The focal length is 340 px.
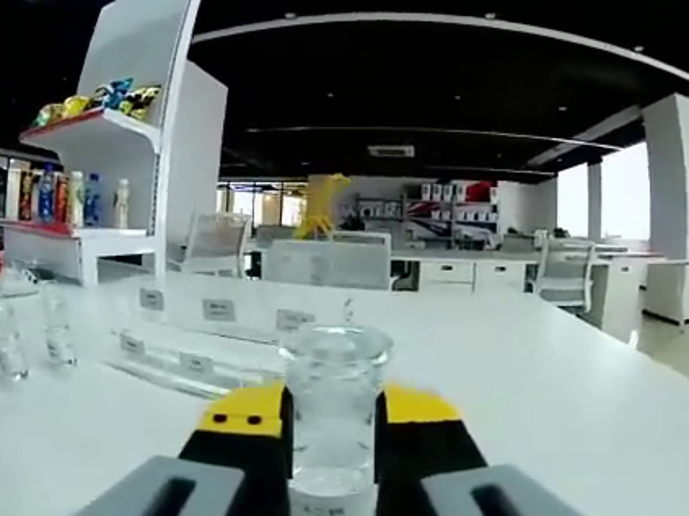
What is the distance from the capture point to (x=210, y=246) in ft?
6.898

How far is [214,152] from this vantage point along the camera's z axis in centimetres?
356.4

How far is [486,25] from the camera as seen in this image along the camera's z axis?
2187mm

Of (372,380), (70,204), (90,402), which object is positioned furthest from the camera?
(70,204)

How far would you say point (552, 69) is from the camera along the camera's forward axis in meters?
2.781

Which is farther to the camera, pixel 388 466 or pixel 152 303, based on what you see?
pixel 152 303

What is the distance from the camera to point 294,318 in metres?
0.418

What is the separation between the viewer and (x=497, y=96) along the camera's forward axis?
3.661 meters

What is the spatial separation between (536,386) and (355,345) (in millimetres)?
437

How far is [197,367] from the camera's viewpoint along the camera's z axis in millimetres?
386

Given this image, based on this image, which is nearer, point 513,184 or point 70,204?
point 70,204

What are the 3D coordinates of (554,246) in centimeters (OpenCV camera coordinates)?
(158.4, -4.6, 223.9)

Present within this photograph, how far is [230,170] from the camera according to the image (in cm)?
545.4

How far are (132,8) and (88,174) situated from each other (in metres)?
0.851

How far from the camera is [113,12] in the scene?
1100 millimetres

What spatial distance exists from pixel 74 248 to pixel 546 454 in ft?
3.767

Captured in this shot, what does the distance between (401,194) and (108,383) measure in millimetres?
5149

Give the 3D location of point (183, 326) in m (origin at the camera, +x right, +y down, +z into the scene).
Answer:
(-0.218, 0.098, 0.425)

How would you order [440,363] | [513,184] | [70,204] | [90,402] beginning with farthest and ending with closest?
1. [513,184]
2. [70,204]
3. [440,363]
4. [90,402]

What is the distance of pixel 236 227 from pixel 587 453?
2216mm

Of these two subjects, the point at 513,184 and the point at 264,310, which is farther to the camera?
the point at 513,184

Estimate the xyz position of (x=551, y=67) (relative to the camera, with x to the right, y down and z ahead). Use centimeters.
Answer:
(225.0, -196.3, 274.9)

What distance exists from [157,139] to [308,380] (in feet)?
4.142
